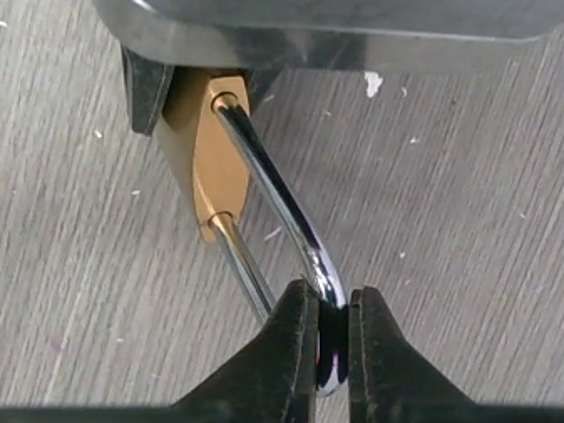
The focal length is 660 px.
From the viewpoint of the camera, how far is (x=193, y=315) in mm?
245

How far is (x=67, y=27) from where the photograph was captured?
216 mm

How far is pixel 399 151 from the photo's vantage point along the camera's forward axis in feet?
0.77

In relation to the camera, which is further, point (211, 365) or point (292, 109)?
point (211, 365)

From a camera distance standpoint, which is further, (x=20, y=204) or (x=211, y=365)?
(x=211, y=365)

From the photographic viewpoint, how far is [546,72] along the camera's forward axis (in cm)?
23.1

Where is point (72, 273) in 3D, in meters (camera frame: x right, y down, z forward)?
(-0.073, 0.022, 0.238)

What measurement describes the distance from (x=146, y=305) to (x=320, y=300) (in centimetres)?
12.5

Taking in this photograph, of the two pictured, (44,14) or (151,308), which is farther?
(151,308)

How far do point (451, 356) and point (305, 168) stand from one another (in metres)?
0.10

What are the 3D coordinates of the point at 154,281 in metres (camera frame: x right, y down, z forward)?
(-0.045, 0.025, 0.241)

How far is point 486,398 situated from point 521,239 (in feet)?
0.23

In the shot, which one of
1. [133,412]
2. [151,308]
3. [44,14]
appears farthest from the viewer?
[151,308]

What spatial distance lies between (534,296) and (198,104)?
16.5cm

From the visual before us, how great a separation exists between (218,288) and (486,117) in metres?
0.12

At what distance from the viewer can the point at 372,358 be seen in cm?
9.7

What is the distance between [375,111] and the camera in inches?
9.06

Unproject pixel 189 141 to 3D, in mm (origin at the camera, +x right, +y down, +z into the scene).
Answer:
(-22, -17, 166)

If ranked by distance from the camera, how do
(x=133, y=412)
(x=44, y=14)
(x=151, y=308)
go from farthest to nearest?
(x=151, y=308) > (x=44, y=14) > (x=133, y=412)

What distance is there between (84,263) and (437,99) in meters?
0.14

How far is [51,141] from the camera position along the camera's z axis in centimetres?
22.5

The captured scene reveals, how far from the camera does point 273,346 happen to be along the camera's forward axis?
0.10 m

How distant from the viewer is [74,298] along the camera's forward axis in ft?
0.79
